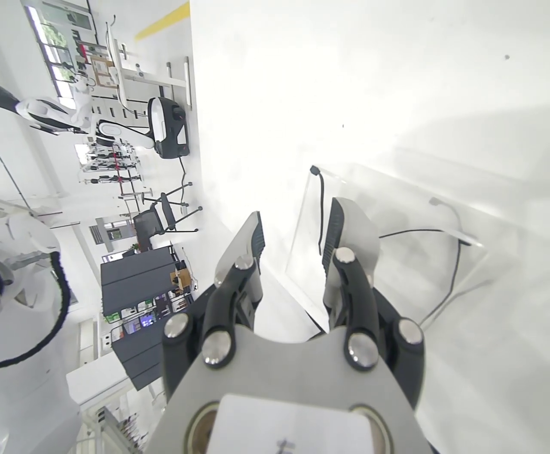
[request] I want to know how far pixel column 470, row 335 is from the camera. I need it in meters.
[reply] 0.105
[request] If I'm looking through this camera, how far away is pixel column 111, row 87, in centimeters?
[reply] 197.2
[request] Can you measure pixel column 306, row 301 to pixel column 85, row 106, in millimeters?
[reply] 2854
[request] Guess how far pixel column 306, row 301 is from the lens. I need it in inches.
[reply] 8.3
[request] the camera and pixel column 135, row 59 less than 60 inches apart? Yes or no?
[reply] no
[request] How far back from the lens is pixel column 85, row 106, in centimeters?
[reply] 186.7
